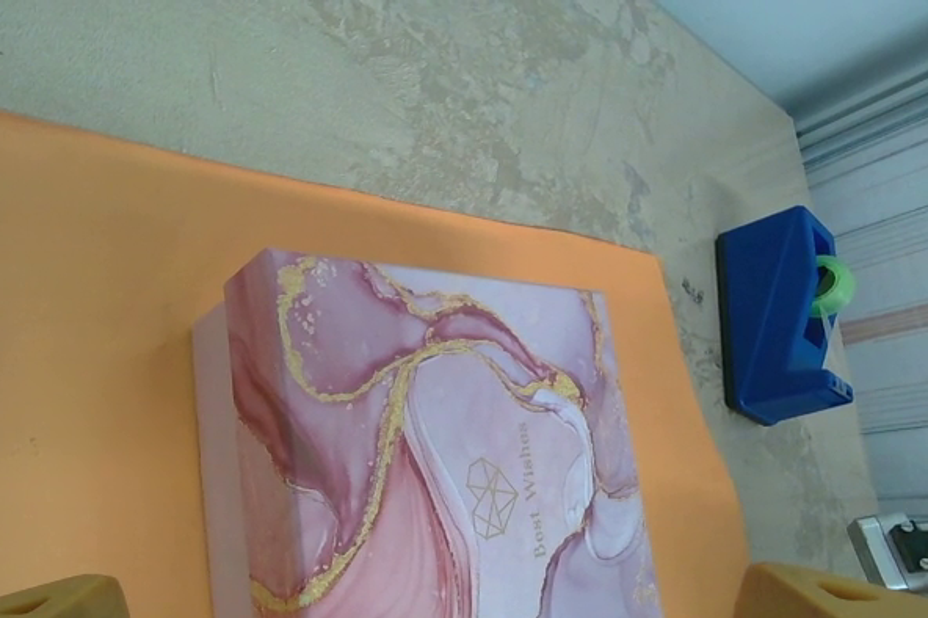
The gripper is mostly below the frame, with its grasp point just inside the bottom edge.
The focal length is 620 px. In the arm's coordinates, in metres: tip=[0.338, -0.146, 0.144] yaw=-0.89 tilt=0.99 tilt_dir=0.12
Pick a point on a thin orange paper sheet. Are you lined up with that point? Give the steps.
Thin orange paper sheet: pixel (83, 250)
Where the gripper would land, going straight down: (166, 593)
Gap right in the image ~ -0.042 m
Gap up in the image ~ 0.105 m
Image right, in the arm's axes = (cos(yaw), sin(yaw)) = (cos(-0.89), sin(-0.89)) = (0.629, -0.777)
Image up, in the arm's axes = (-sin(yaw), cos(yaw)) = (0.777, 0.629)
Move = gap right * image right + gap up * image up = -0.042 * (0.629, -0.777) + 0.105 * (0.777, 0.629) = (0.055, 0.099) m
Target = tip + move = (0.338, -0.146) + (0.055, 0.099) = (0.393, -0.047) m
Length of the move = sqrt(0.055**2 + 0.099**2) = 0.113 m
Lined up (within 0.02 m)? 0.113 >= 0.02, so no
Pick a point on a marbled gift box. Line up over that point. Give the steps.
Marbled gift box: pixel (435, 584)
Where the gripper would land, going straight down: (166, 593)
Gap right in the image ~ 0.052 m
Gap up in the image ~ 0.004 m
Image right, in the arm's axes = (cos(yaw), sin(yaw)) = (cos(-0.89), sin(-0.89)) = (0.629, -0.777)
Image up, in the arm's axes = (-sin(yaw), cos(yaw)) = (0.777, 0.629)
Move = gap right * image right + gap up * image up = 0.052 * (0.629, -0.777) + 0.004 * (0.777, 0.629) = (0.036, -0.038) m
Target = tip + move = (0.338, -0.146) + (0.036, -0.038) = (0.374, -0.184) m
Length of the move = sqrt(0.036**2 + (-0.038)**2) = 0.052 m
Lined up before moving (within 0.02 m)? 0.052 >= 0.02, so no
